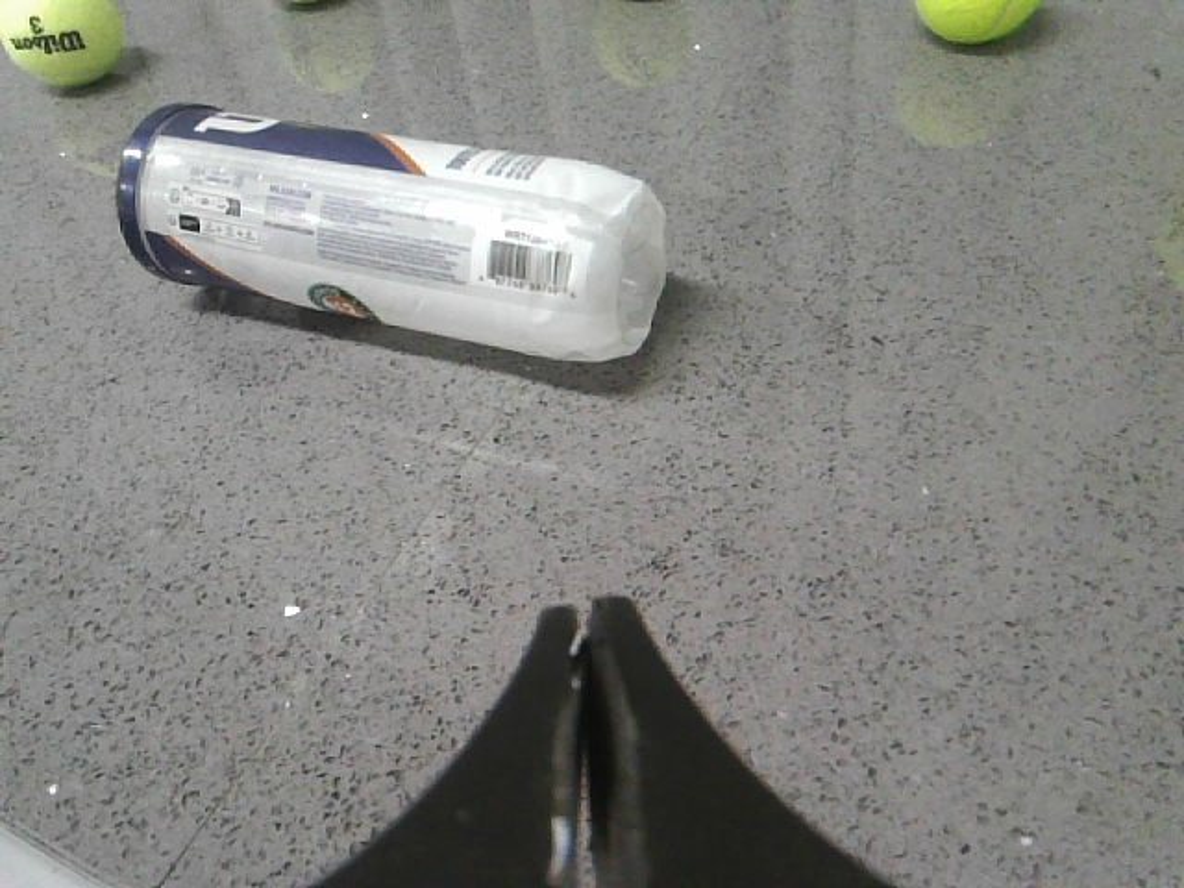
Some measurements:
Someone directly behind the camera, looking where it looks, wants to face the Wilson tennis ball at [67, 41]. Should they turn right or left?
left

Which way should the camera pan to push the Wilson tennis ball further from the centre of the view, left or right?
right

